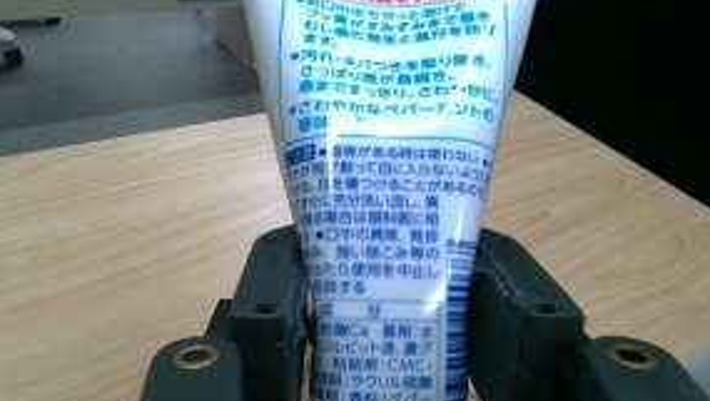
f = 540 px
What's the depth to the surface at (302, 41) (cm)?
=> 9.2 centimeters
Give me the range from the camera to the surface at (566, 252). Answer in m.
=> 0.344 meters
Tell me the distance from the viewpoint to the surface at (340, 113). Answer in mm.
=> 89 millimeters
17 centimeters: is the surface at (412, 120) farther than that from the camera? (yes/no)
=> no
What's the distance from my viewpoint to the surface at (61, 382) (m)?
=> 0.209 meters
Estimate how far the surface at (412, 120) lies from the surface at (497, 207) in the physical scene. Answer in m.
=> 0.295 meters
